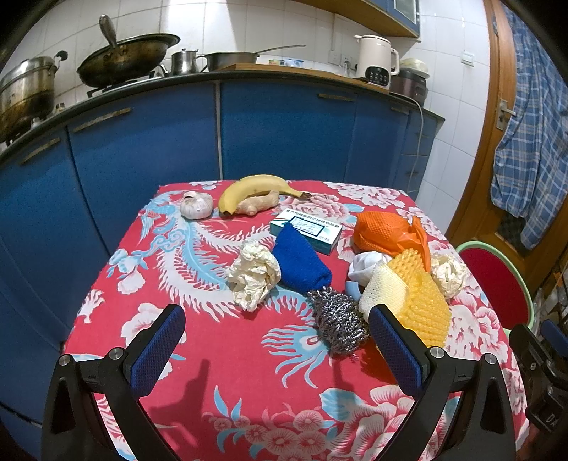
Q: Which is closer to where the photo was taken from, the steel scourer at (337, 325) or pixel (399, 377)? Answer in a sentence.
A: The closer one is pixel (399, 377).
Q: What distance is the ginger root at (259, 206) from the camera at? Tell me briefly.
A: Depth: 342 millimeters.
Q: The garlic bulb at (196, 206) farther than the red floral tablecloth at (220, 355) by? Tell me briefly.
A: 142 millimeters more distance.
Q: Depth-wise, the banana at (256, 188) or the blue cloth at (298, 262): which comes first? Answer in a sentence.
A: It's the blue cloth.
